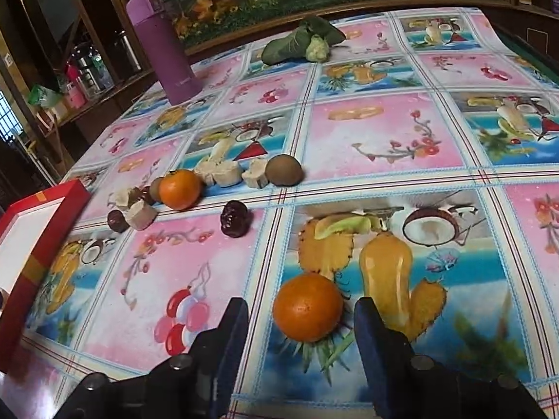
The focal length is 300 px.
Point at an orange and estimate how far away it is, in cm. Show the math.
Pixel: (307, 304)
Edge pixels: (292, 338), (323, 276)
Apparent size = √((323 - 292)² + (338 - 276)²) = 69 px
Real size ≈ 3.0 cm
Distance from the camera = focal length × real size / apparent size = 300 × 3.0 / 69 = 13.0 cm
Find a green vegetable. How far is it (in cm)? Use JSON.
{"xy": [317, 52], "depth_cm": 39.0}
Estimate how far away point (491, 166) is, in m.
0.18
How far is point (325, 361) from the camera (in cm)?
12.6
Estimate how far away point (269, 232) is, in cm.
19.3
